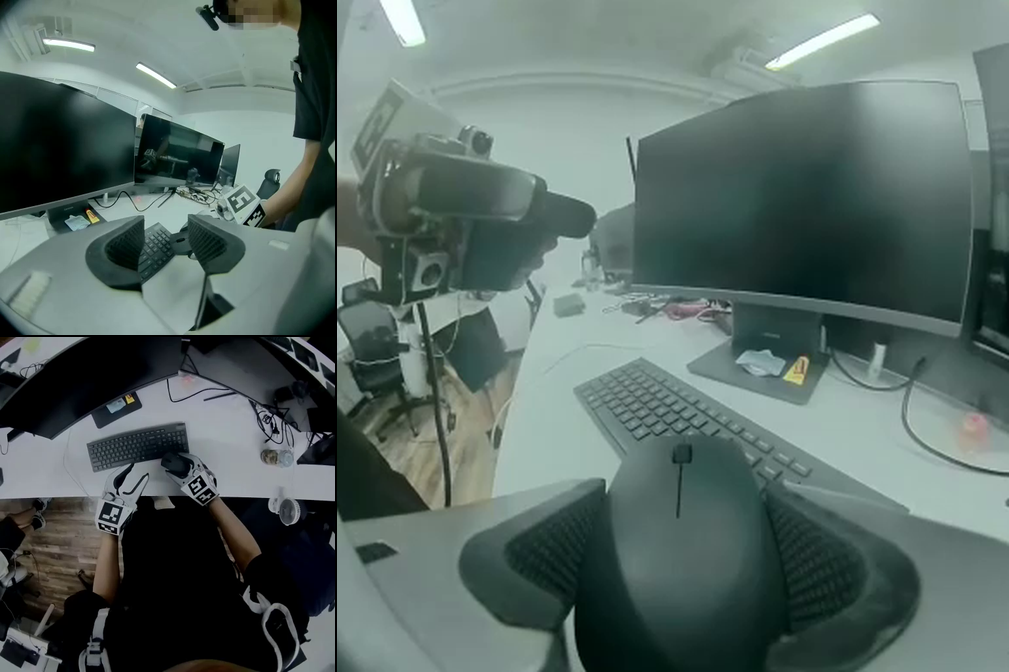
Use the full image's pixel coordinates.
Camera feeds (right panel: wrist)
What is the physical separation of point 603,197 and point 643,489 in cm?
309.1

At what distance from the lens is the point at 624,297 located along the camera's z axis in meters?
1.26

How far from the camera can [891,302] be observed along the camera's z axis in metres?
0.25

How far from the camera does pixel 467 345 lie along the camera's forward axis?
1033mm

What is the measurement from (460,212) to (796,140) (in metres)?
0.39

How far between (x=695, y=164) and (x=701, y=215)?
0.09 metres

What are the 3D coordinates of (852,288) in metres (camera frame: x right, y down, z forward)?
(0.221, -0.062, 0.281)

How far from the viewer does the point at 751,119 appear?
0.33 meters

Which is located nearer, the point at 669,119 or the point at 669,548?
the point at 669,548

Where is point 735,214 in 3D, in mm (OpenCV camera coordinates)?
(93, -184, 370)

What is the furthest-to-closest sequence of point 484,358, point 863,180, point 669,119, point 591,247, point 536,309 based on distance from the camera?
point 669,119 > point 536,309 > point 591,247 > point 484,358 > point 863,180

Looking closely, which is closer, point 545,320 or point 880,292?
point 880,292

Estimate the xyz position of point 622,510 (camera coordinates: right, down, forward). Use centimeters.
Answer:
(-1.8, 6.0, 7.9)

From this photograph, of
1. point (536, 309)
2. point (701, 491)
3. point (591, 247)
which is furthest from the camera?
point (536, 309)

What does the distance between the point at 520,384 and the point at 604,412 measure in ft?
0.76

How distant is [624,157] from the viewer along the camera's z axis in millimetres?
2618

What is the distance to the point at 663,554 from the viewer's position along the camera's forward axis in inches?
2.47

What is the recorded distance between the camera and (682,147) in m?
0.41

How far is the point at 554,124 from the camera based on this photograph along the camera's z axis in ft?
7.38

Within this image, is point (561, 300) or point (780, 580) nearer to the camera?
point (780, 580)

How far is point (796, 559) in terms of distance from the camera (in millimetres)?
55

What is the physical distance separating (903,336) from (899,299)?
0.14m

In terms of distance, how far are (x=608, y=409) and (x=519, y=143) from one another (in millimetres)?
3154
